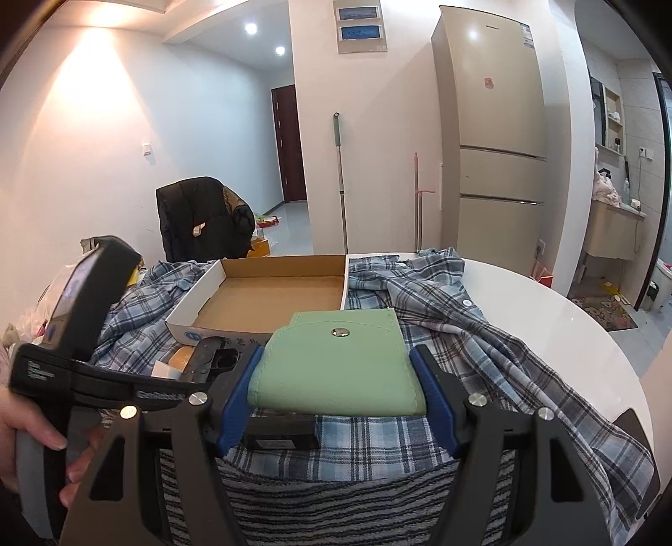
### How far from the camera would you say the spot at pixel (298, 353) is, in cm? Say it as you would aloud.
twelve centimetres

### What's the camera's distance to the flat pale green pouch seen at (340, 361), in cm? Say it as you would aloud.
eleven centimetres

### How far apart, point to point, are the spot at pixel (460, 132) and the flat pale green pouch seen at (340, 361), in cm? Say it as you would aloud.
one hundred thirty centimetres

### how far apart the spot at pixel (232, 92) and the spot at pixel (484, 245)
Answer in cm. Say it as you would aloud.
three hundred forty-one centimetres

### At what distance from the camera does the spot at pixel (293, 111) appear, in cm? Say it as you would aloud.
three hundred sixty-nine centimetres

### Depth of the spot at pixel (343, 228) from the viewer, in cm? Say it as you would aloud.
one hundred eighty-two centimetres

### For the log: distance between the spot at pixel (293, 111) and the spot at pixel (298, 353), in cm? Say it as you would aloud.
four hundred sixty-seven centimetres

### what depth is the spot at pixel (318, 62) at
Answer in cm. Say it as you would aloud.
one hundred twenty-eight centimetres

